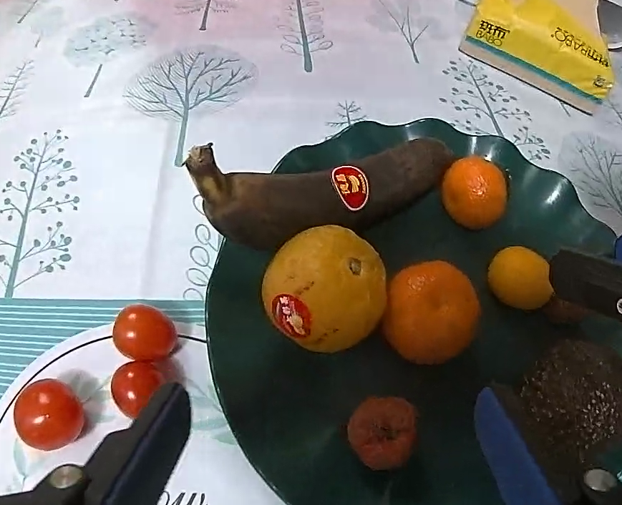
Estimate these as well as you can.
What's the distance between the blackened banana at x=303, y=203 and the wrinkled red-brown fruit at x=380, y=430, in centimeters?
about 10.2 centimetres

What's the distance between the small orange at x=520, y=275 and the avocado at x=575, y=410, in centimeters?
about 7.7 centimetres

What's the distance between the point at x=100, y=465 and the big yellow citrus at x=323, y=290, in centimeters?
about 10.8 centimetres

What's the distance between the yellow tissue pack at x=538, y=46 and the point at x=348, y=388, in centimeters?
about 30.9 centimetres

